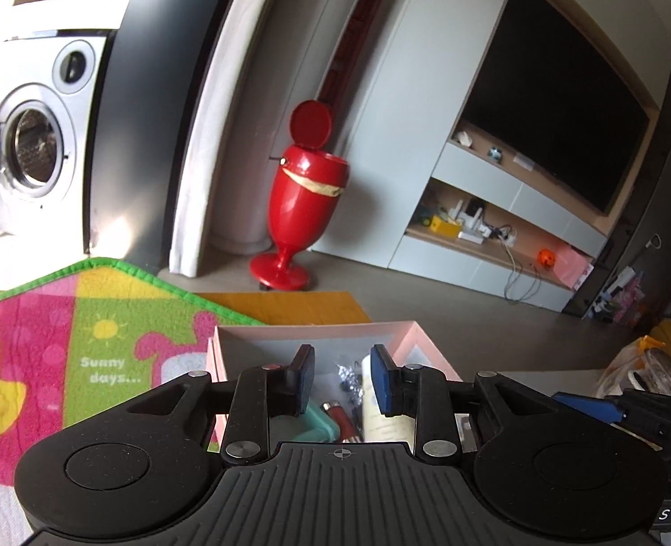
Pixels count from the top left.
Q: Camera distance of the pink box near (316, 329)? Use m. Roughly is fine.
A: 0.27 meters
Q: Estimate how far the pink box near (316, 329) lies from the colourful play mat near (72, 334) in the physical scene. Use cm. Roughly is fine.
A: 23 centimeters
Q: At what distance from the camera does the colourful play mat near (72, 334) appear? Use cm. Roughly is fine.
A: 23 centimeters
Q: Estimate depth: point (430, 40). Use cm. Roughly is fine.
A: 119 centimeters
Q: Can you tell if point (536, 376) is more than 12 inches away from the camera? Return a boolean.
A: true
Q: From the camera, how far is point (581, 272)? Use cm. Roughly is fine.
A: 210 centimeters
